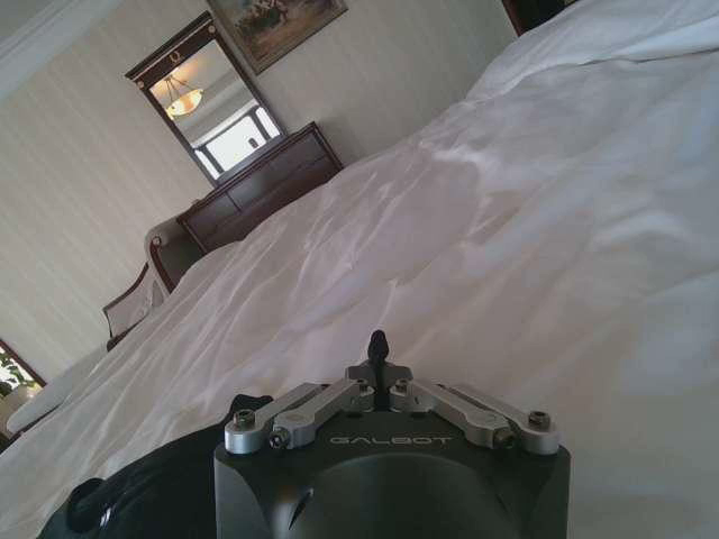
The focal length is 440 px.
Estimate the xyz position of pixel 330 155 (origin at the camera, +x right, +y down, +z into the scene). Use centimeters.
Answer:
(-15.9, -78.4, 292.2)

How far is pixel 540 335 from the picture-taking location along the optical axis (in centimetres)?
22.8

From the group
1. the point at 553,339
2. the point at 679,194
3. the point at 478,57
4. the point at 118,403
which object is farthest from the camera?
the point at 478,57

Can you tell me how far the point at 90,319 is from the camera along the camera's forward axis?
370.4 cm

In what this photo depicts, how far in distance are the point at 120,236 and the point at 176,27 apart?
162.5cm

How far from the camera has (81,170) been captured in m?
3.339

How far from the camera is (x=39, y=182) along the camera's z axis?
3.350m

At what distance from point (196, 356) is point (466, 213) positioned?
37.8cm

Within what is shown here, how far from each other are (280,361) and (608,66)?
528 millimetres

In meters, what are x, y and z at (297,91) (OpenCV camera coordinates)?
(-0.425, -1.344, 3.236)

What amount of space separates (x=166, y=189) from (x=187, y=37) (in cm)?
109.7

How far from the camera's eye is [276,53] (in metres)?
3.144

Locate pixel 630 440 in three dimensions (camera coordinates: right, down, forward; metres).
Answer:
(0.099, 0.060, 0.157)

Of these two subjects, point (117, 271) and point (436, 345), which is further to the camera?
point (117, 271)

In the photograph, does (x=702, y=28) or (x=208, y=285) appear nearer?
(x=702, y=28)

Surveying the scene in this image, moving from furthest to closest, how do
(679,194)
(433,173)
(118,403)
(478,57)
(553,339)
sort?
(478,57)
(433,173)
(118,403)
(679,194)
(553,339)

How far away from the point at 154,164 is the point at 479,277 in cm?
354.8

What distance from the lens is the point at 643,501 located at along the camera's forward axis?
0.139 metres

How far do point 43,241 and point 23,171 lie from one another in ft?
1.819

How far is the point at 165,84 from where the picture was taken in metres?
3.151

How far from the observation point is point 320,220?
0.885 meters

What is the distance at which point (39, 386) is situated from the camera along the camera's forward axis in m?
4.033

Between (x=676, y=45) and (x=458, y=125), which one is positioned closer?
(x=676, y=45)
